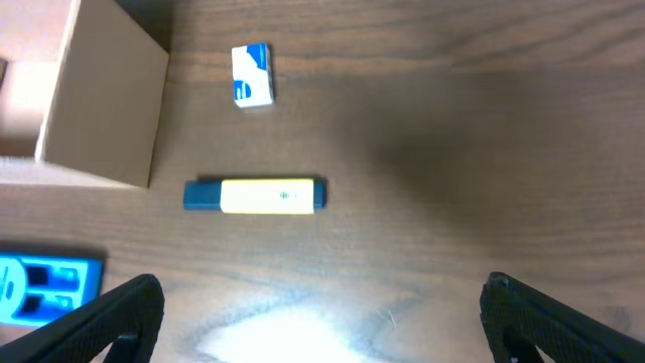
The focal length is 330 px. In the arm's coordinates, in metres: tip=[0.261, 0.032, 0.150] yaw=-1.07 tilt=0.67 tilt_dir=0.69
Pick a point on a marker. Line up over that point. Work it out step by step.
Marker: pixel (229, 196)
Spot straight below the gripper: (351, 273)
Offset right in the image: about -0.095 m
Offset up in the image: about 0.060 m
Image right, in the arm's axes = (cos(yaw), sin(yaw)) = (cos(-1.07), sin(-1.07)) = (0.480, -0.877)
Image up, in the arm's axes = (-sin(yaw), cos(yaw)) = (0.877, 0.480)
Move = offset right * image right + offset up * image up = -0.095 * (0.480, -0.877) + 0.060 * (0.877, 0.480) = (0.007, 0.112) m
Goal = tip + move = (0.261, 0.032) + (0.007, 0.112) = (0.268, 0.144) m
Length of the move = sqrt(0.007^2 + 0.112^2) = 0.112 m
Lined up already (within 0.02 m)? 0.112 >= 0.02, so no
